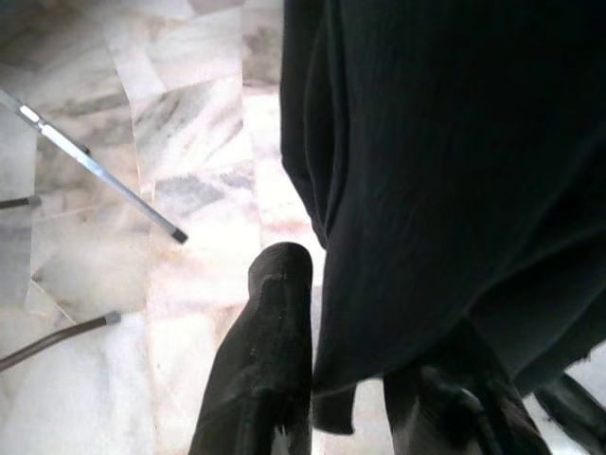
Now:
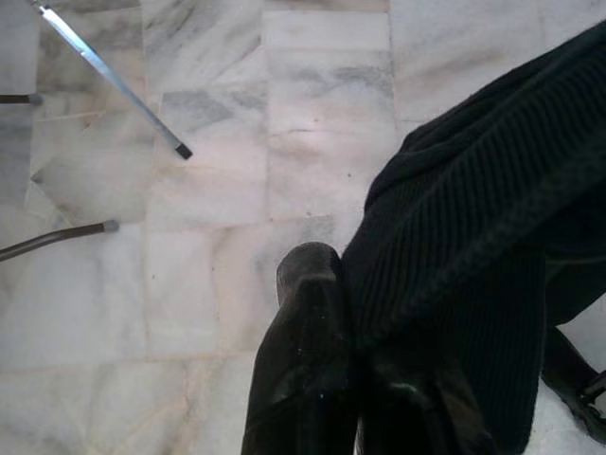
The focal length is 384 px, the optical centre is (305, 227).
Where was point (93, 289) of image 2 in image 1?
[97, 386]
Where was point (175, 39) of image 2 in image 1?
[163, 130]
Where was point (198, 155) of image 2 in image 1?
[193, 238]
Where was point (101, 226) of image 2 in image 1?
[103, 319]
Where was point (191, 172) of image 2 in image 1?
[188, 256]
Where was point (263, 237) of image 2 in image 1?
hidden
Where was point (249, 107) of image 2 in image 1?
[238, 187]
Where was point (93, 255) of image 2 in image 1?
[96, 350]
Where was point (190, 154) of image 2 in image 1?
[186, 237]
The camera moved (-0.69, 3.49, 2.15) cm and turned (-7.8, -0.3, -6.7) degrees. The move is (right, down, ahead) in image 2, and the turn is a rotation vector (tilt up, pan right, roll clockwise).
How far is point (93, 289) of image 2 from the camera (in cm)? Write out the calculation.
Match in image 1: (97, 386)
Lens distortion: small
Corrected for the turn = (97, 386) rotated by (7.8, 0.3, 6.7) degrees = (95, 304)
Shift in y = 304 - 289 = 15 px
Pixels from centre = 304 - 227 = 77 px
Depth = (focal length × move down - pixels from centre × move ahead) / shift = (384 × 3.49 - 77 × 2.15) / 15 = (1340.16 - 165.55) / 15 = 1174.61 / 15 = 78.3 cm
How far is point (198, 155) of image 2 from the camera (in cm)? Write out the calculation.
Match in image 1: (193, 238)
Lens distortion: small
Corrected for the turn = (193, 238) rotated by (7.8, 0.3, 6.7) degrees = (197, 173)
Shift in y = 173 - 155 = 18 px
Pixels from centre = 173 - 227 = -54 px
Depth = (focal length × move down - pixels from centre × move ahead) / shift = (384 × 3.49 - (-54) × 2.15) / 18 = (1340.16 - (-116.1)) / 18 = 1456.26 / 18 = 80.9 cm
